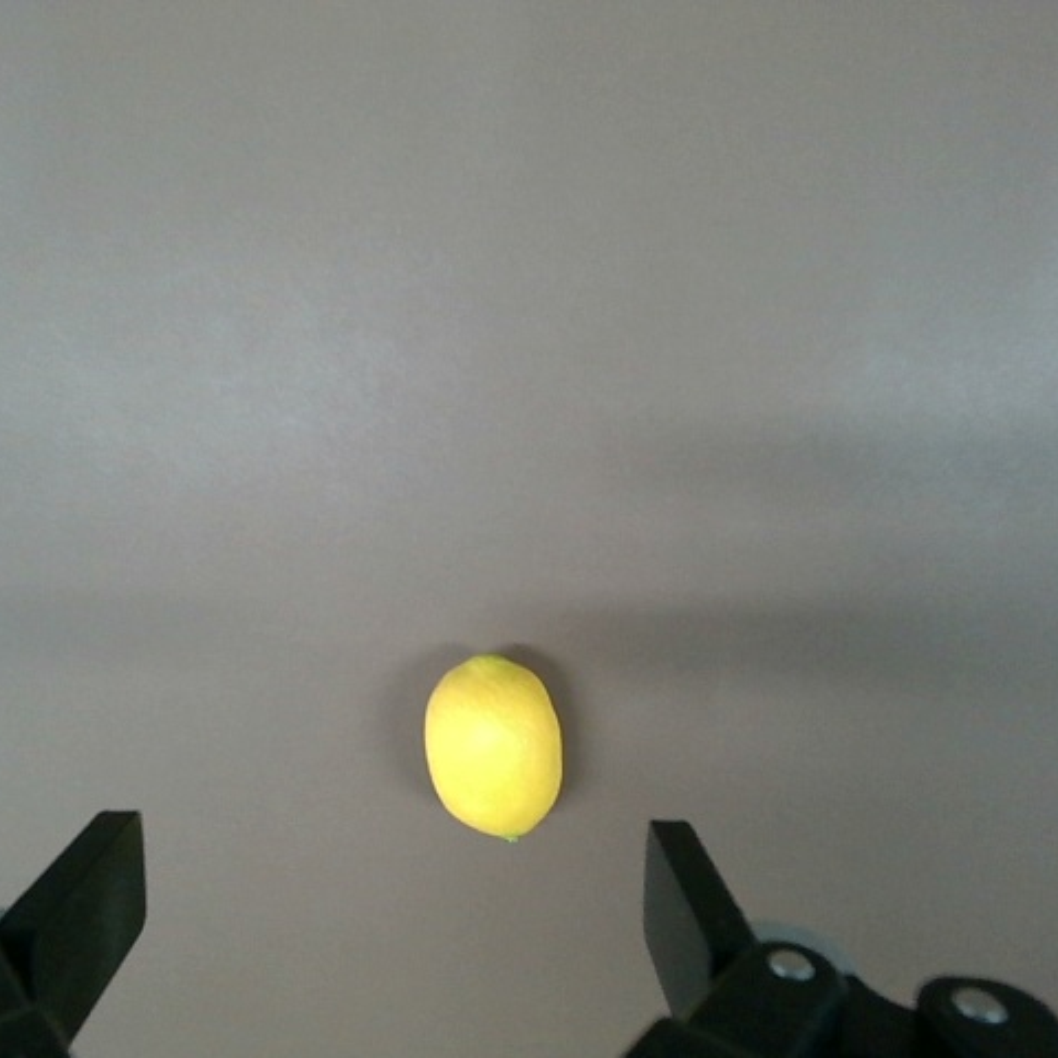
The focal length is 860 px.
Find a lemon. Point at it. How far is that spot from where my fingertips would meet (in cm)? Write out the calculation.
Where the fingertips would meet: pixel (396, 861), depth ≈ 16.4 cm
Lemon: pixel (494, 746), depth ≈ 37.3 cm
Ahead = object depth − fingertip depth = 37.3 − 16.4 = 20.9 cm
Right of the fingertips ≈ 3.0 cm
Down from the fingertips ≈ 2.8 cm
Straight-line distance = √(ahead² + right² + down²) = √(20.9² + 3.0² + 2.8²) = 21.3 cm
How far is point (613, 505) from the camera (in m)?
0.413
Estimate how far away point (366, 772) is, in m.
0.443
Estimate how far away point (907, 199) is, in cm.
38.3
